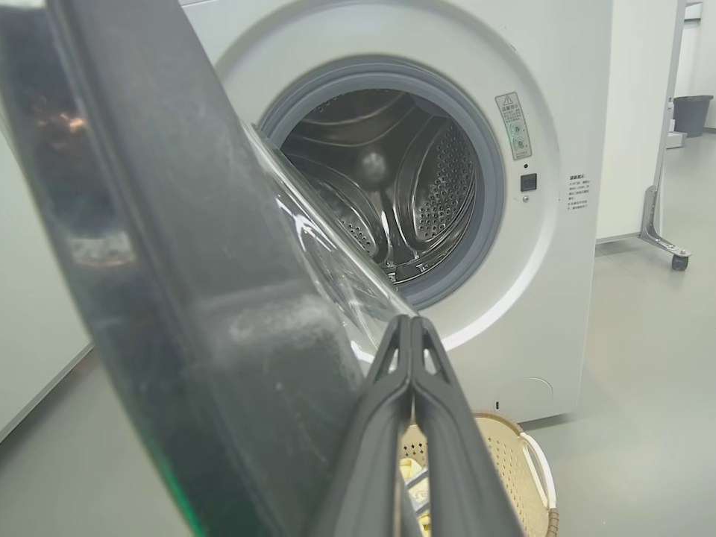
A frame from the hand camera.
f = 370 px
If you stretched a string from the spot at (221, 42) straight to the spot at (524, 95), how long would it be?
335 millimetres.

If you stretched a string from the spot at (130, 476) straight to the spot at (693, 74), how long would it be?
3997 millimetres.

If you stretched a string from the spot at (700, 136) straight to the spot at (658, 223), how long would it be?
2314 millimetres.

